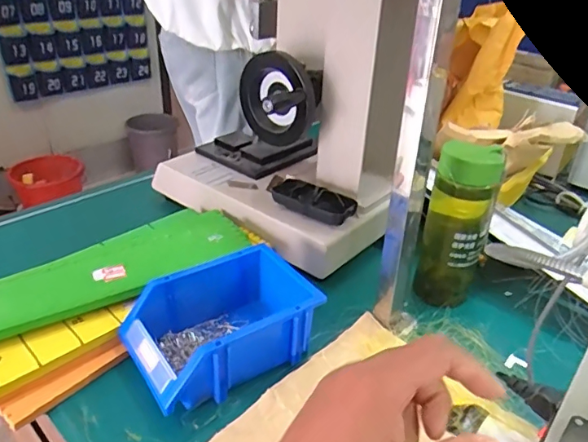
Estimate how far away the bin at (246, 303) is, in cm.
51.7
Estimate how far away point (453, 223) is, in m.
0.557
